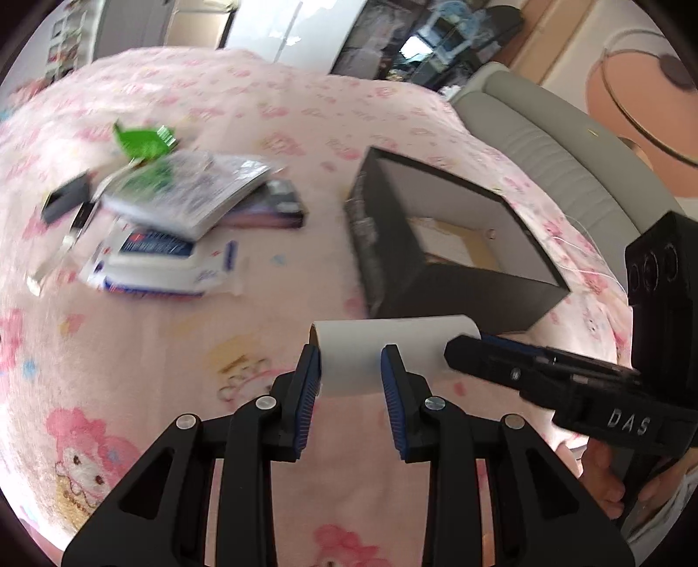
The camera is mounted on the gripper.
Can you tell me which is farther away, the white roll at x=371, y=353 or the spot at pixel x=350, y=415? Answer: The spot at pixel x=350, y=415.
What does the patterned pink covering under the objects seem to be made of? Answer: Fabric
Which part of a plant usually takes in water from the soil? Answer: The roots
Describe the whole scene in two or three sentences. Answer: A black gripper reaches over a bed covered in a pink sheet with cartoon characters, with a white cylindrical object at its fingers. An open dark box sits just beyond it, and a small pile of packets and other items lies to the left. A padded grey headboard is on the right, with cabinets and clutter in the background.
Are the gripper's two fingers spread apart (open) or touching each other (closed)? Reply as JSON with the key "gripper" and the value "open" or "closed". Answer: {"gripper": "open"}
